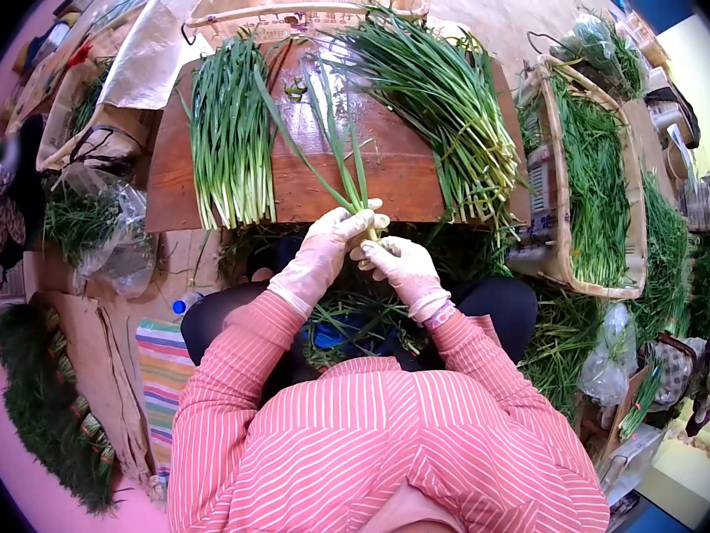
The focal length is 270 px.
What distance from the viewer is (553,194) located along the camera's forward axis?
19.55 inches

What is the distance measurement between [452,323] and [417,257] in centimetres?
9.7

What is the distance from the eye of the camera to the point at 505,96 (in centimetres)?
44.0

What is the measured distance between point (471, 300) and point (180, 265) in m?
0.86

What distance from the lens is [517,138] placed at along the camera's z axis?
17.22 inches

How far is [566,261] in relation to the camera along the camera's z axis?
451mm

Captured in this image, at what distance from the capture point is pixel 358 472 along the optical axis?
6.20 inches

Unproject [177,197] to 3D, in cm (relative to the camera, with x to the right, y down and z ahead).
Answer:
(-34.1, -13.3, 42.9)

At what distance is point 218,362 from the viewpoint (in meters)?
0.27

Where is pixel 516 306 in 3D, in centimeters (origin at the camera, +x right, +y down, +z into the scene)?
(24.2, 6.0, 35.5)

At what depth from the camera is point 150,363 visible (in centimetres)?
73.9

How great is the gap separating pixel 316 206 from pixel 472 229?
1.625ft

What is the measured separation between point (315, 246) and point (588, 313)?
105.6 cm

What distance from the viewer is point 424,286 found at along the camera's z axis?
322mm

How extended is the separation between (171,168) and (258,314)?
1.262ft

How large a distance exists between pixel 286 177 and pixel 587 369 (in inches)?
49.41

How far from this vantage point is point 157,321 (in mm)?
730

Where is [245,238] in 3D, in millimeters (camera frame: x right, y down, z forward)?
(-325, -85, 761)
